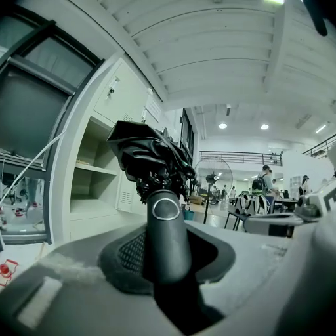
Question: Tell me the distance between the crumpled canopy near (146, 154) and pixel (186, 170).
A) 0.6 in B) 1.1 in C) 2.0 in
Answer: C

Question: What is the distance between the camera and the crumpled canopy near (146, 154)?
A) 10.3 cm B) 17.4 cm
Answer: A

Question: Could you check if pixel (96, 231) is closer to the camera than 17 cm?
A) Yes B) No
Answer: B

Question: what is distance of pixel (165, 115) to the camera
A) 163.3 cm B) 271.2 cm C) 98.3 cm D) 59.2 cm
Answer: C

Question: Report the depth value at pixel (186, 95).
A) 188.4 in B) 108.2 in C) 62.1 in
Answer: C

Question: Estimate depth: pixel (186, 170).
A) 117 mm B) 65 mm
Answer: A

